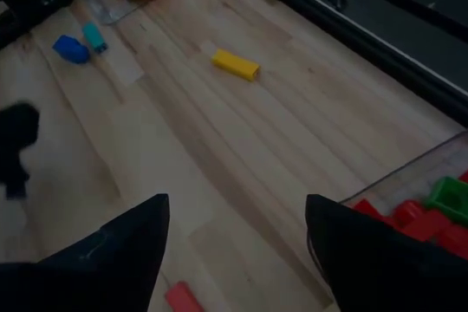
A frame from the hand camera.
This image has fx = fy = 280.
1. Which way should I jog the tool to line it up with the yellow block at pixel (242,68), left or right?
right
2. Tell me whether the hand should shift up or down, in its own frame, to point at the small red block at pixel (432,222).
down
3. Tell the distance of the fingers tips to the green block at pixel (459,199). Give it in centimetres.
about 28 centimetres
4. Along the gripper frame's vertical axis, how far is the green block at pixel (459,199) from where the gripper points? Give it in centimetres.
down: 8 centimetres
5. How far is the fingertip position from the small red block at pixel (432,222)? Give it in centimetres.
about 26 centimetres
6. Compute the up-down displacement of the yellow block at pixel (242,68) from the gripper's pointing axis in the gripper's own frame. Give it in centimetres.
up: 3 centimetres
